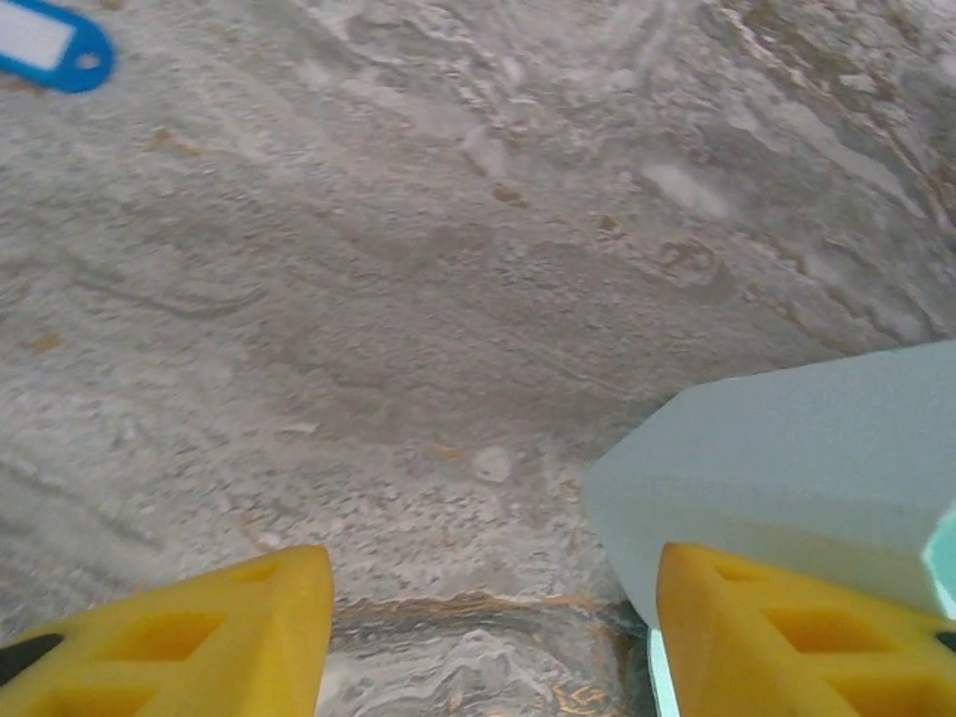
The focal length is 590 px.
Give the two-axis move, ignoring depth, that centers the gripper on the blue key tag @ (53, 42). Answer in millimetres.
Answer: Just 119 mm to the left and 81 mm up.
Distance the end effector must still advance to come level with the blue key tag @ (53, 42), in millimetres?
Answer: About 108 mm, forward only.
